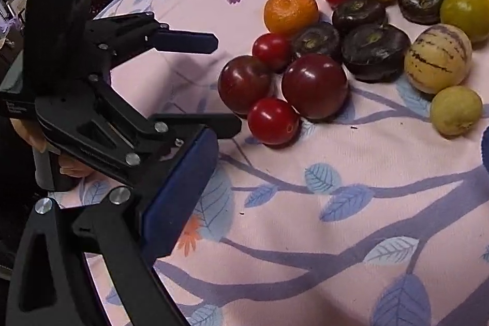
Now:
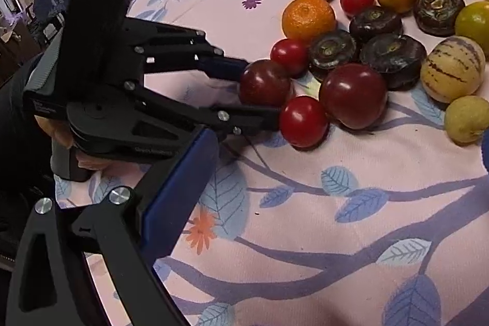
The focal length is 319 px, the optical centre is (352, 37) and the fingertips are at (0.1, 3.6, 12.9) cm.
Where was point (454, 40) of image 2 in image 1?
[437, 28]
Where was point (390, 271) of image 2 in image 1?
[377, 271]
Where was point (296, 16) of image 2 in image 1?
[278, 9]
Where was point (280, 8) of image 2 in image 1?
[262, 1]
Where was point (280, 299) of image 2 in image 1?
[266, 301]
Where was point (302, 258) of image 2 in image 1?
[287, 258]
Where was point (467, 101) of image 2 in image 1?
[453, 92]
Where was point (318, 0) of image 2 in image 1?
out of view
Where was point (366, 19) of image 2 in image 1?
[349, 10]
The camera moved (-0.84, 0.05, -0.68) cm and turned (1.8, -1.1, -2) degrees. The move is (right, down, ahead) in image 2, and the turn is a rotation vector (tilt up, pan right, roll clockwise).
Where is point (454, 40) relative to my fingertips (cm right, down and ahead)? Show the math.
Same point in image 1: (437, 28)
Lens distortion: too large to triangulate
Depth ≈ 18.2 cm
Right of the camera ≈ 6.0 cm
Down from the camera ≈ 0.2 cm
Offset = (right, down, depth) - fingertips = (6.0, 0.2, 18.2) - (0.1, 3.6, 12.9) = (5.9, -3.4, 5.3) cm
Between the fingers? no
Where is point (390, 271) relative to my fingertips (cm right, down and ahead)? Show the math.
Same point in image 1: (377, 271)
Lens distortion: too large to triangulate
Depth ≈ 12.2 cm
Right of the camera ≈ 1.8 cm
Down from the camera ≈ 11.3 cm
Offset = (right, down, depth) - fingertips = (1.8, 11.3, 12.2) - (0.1, 3.6, 12.9) = (1.7, 7.7, -0.7) cm
Between the fingers? no
